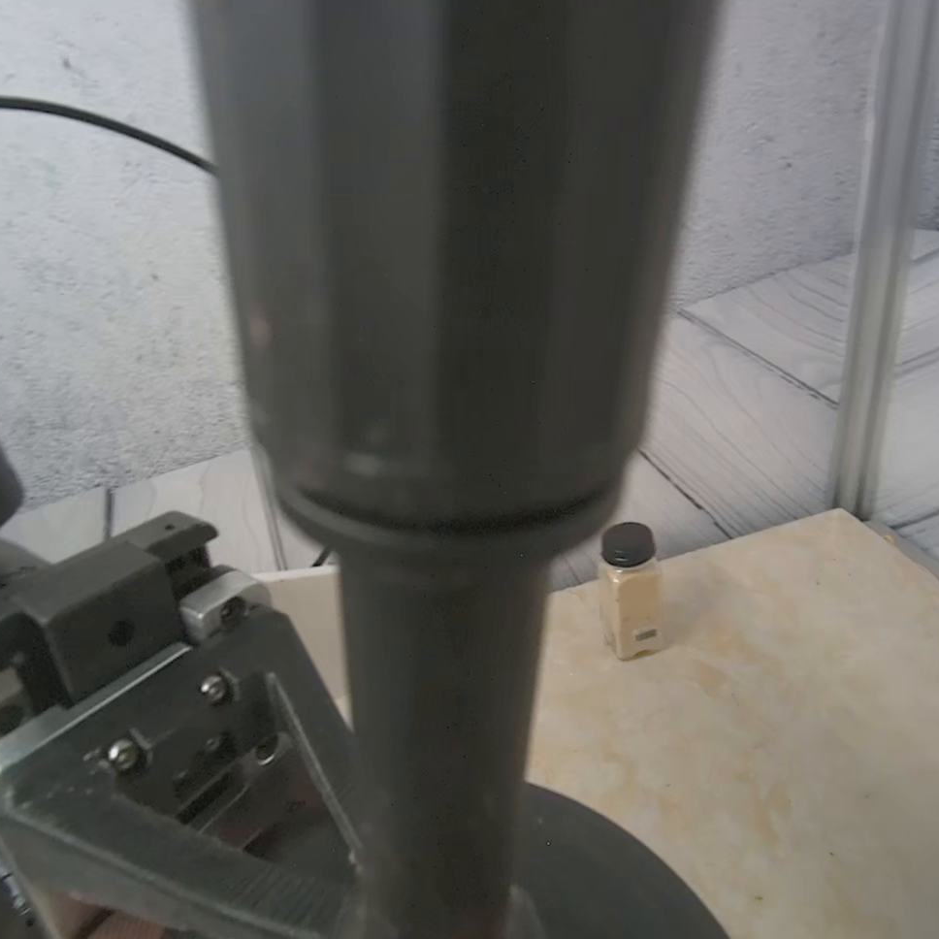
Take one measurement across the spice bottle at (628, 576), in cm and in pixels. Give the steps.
Real size: about 11.2 cm
Opposite edges: (625, 522), (633, 656)
Apparent size = sqrt((633 - 625)^2 + (656 - 522)^2) = 134 px
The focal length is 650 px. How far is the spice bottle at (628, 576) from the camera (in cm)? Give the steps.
Depth = focal length * real size / apparent size = 650 * 11.2 / 134 = 54.3 cm
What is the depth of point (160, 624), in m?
0.15
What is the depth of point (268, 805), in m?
0.15
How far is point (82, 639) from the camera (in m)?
0.13
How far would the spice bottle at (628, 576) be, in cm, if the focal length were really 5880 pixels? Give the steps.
Depth = focal length * real size / apparent size = 5880 * 11.2 / 134 = 491.5 cm
